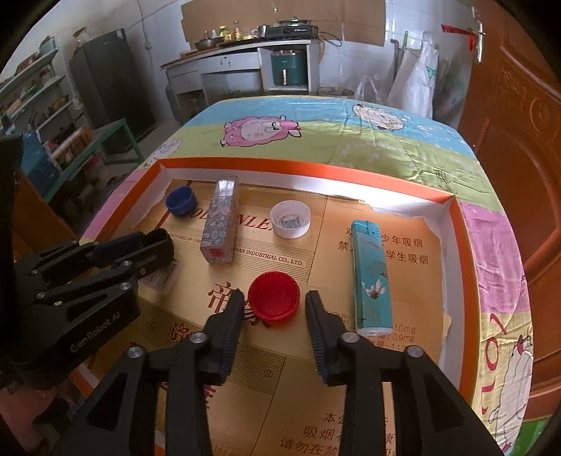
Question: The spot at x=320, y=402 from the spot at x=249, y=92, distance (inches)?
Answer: Approximately 76.2 inches.

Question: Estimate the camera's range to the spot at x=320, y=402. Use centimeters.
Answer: 9.5 centimeters.

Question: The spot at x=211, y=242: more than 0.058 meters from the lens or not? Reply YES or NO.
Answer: YES

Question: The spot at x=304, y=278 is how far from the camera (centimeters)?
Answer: Depth: 14.0 centimeters.

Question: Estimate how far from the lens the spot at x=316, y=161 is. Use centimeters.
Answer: Maybe 21.9 centimeters.

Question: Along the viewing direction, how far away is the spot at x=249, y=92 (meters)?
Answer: Maybe 1.487 meters.

